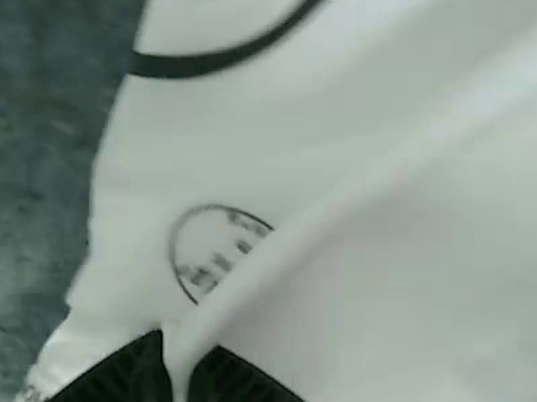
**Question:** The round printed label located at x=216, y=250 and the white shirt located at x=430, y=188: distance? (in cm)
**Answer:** distance from the round printed label to the white shirt is roughly 5.2 cm

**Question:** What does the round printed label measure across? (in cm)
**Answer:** From the image, the width of the round printed label is estimated at 2.3 cm.

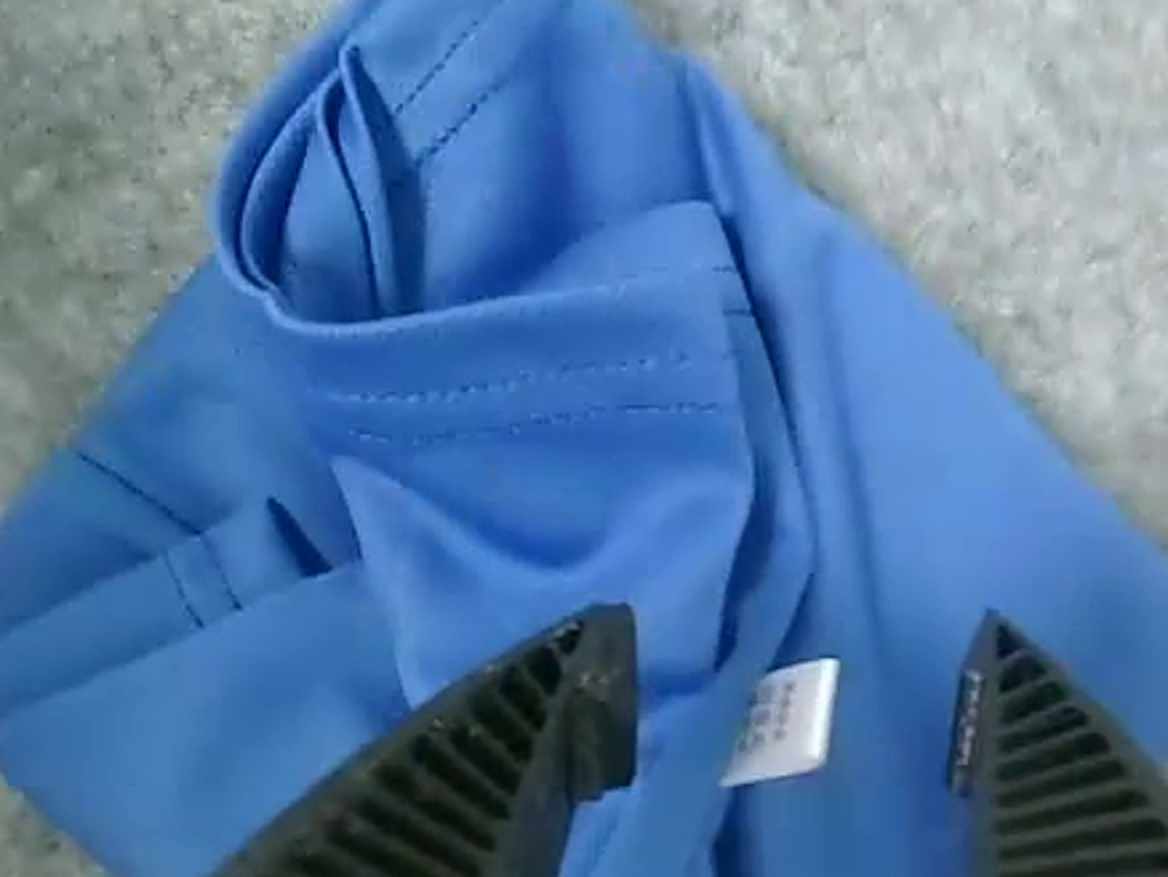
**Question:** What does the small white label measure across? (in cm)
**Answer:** From the image, the width of the small white label is estimated at 1.2 cm.

